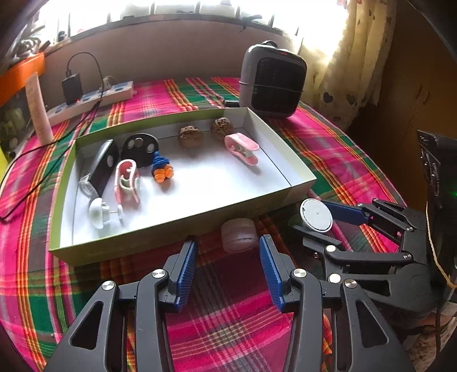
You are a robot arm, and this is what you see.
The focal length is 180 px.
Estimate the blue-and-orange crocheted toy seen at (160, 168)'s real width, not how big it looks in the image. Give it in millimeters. 20 millimeters.
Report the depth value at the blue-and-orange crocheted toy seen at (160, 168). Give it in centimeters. 16.2 centimeters.
